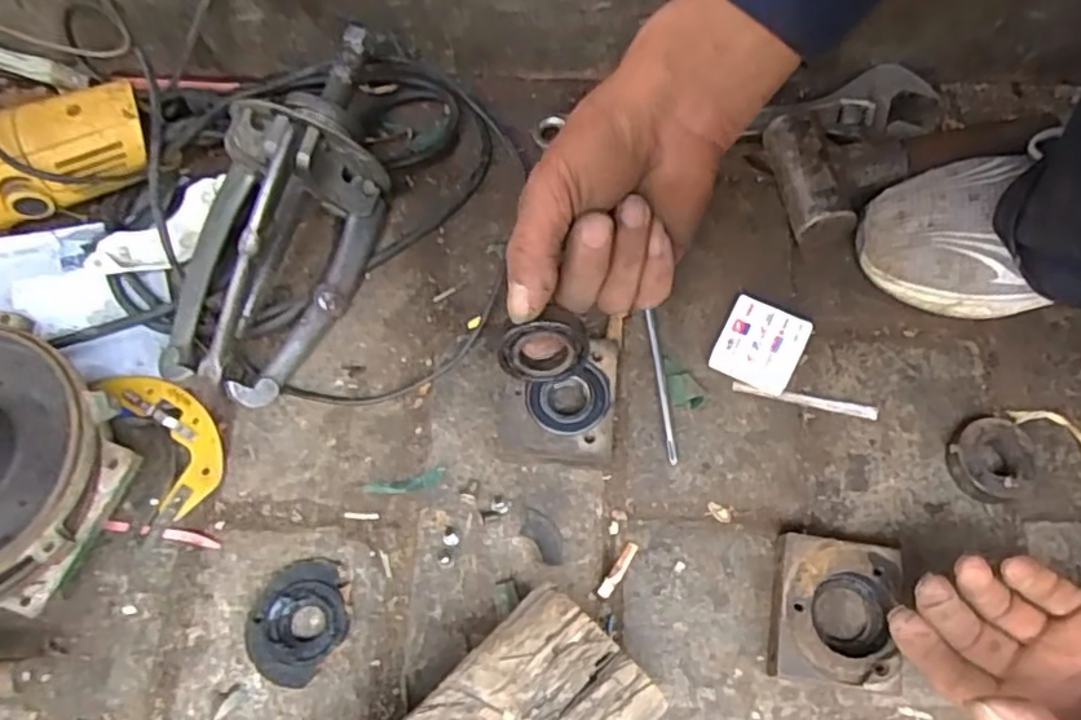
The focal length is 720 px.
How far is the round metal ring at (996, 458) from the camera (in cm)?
44.8
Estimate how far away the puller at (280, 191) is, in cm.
45.1
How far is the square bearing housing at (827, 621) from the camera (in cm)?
41.2
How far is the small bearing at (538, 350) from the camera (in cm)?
36.6
